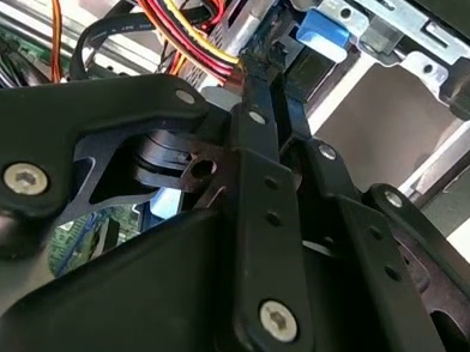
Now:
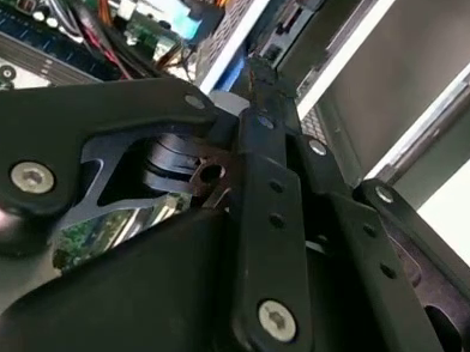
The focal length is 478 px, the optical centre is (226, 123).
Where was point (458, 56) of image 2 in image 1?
[413, 144]
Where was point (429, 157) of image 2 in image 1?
hidden
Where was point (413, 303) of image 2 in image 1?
on the gripper
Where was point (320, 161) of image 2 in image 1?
on the gripper
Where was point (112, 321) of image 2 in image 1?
on the gripper
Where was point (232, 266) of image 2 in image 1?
on the gripper
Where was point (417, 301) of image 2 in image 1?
on the gripper
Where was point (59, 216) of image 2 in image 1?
on the gripper
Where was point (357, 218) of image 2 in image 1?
on the gripper
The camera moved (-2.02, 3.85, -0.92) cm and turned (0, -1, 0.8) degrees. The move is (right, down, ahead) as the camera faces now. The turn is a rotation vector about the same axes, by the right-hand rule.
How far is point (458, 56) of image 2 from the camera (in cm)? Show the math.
Match in image 1: (413, 144)
Lens distortion: small
Corrected for the turn = (413, 144) rotated by (0, 1, -0.8) degrees = (423, 141)
Shift in y = 141 - 56 = 85 px
Pixels from centre = 141 - 123 = 18 px
Depth = (focal length * move down - pixels from centre * move ahead) / shift = (478 * 3.85 - 18 * (-0.92)) / 85 = (1840.3 - (-16.56)) / 85 = 1856.86 / 85 = 21.8 cm
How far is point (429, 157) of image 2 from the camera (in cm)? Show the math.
Match in image 1: hidden, so can't triangulate
Depth by eye ~ 19.1 cm
